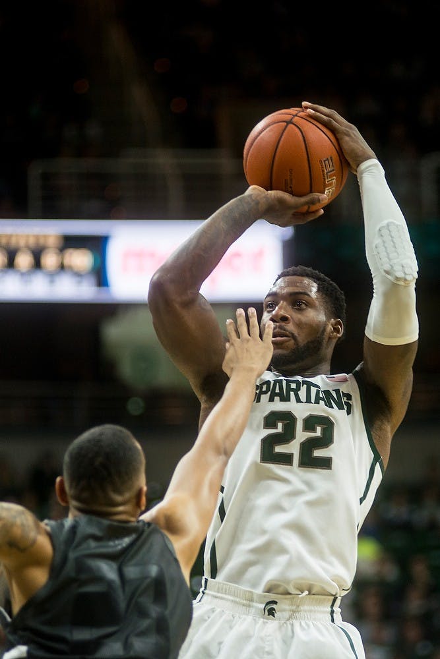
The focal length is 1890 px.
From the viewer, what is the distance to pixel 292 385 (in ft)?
24.5

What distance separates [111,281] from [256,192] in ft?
55.7

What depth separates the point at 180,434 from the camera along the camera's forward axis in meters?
27.5

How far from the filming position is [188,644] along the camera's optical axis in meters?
6.80

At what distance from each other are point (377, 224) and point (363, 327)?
24.2 metres

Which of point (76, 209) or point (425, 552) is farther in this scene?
point (76, 209)

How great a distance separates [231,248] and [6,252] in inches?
118

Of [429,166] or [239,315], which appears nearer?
[239,315]

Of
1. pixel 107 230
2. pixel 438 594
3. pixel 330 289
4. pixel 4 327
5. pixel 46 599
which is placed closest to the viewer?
pixel 46 599

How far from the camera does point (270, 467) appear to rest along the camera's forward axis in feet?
23.2

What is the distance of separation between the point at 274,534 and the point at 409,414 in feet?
67.8

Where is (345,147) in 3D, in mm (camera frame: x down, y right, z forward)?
(-760, 524, 7885)

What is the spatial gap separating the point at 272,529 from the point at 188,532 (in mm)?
1529

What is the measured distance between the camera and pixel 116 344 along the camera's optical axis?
3166 centimetres

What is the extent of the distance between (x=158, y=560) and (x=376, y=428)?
259cm

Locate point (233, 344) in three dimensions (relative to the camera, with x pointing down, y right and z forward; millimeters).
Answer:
(53, 47, 6446)

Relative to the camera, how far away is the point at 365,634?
1826 centimetres

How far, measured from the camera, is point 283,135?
776 cm

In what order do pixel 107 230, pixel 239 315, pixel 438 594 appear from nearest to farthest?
pixel 239 315
pixel 438 594
pixel 107 230

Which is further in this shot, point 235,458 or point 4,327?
point 4,327

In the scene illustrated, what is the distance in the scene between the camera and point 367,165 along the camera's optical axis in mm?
7744

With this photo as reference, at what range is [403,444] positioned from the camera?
27.2m

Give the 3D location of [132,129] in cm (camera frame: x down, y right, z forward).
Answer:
(-327, -142, 3078)
